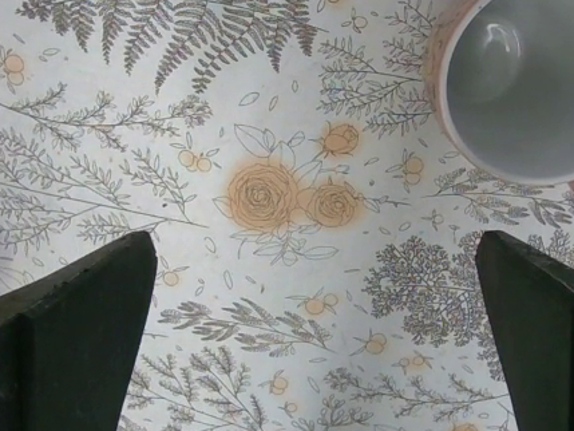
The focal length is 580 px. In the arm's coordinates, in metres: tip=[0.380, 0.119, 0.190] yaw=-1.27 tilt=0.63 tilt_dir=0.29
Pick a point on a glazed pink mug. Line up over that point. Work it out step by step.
Glazed pink mug: pixel (539, 58)
Going straight down, the gripper lands at: (316, 126)
Gap right in the picture ≈ 0.117 m
Gap up in the picture ≈ 0.038 m
Picture right, in the arm's axes = (cos(yaw), sin(yaw)) = (cos(-1.27), sin(-1.27)) = (0.296, -0.955)
Picture up, in the arm's axes = (-sin(yaw), cos(yaw)) = (0.955, 0.296)
Move = gap right × picture right + gap up × picture up = 0.117 × (0.296, -0.955) + 0.038 × (0.955, 0.296) = (0.071, -0.100) m
Goal = tip + move = (0.380, 0.119) + (0.071, -0.100) = (0.451, 0.019) m
Length of the move = √(0.071² + (-0.100)²) = 0.123 m
Lined up before moving (within 0.02 m)? 0.123 ≥ 0.02, so no
